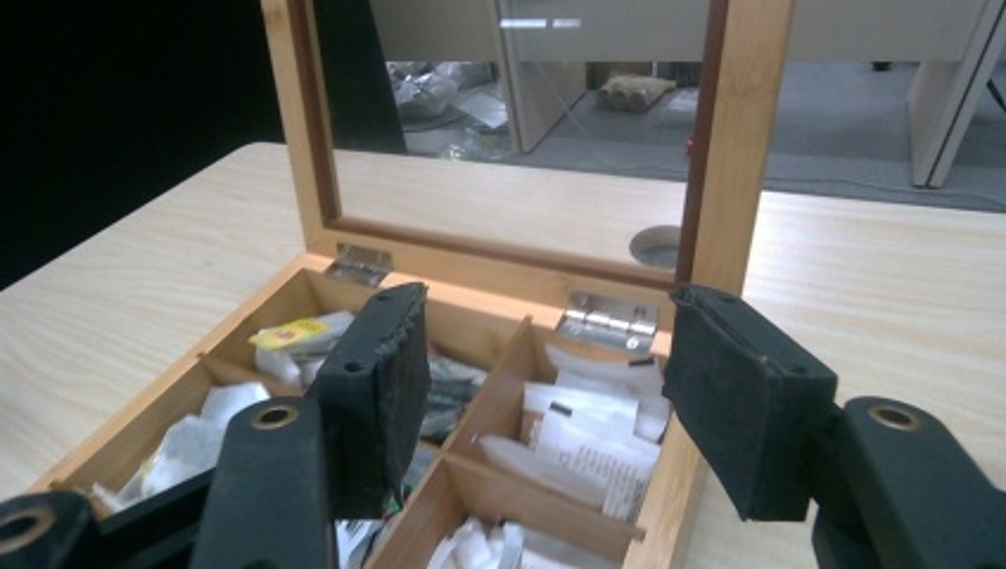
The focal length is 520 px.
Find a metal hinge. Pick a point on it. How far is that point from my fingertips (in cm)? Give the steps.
Where the fingertips would meet: at (542, 314), depth ≈ 11.2 cm
Metal hinge: at (613, 323), depth ≈ 21.1 cm
Forward = object depth − fingertip depth = 21.1 − 11.2 = 9.9 cm
Right of the fingertips ≈ 3.7 cm
Down from the fingertips ≈ 1.0 cm
Total distance = √(forward² + right² + down²) = √(9.9² + 3.7² + 1.0²) = 10.6 cm
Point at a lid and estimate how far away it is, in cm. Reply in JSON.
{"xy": [535, 233], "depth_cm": 23.0}
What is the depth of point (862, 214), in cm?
34.9
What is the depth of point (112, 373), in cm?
35.6
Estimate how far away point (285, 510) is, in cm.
5.0
